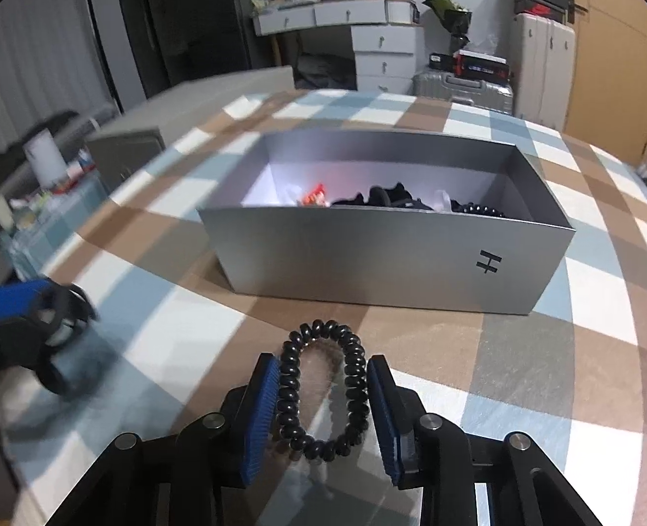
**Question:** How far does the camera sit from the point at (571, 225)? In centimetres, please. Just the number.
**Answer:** 10.4

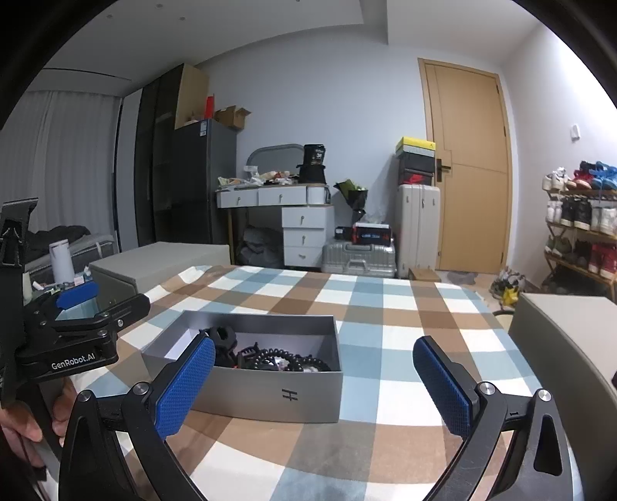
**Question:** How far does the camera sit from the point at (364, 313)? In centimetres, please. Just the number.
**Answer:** 39.4

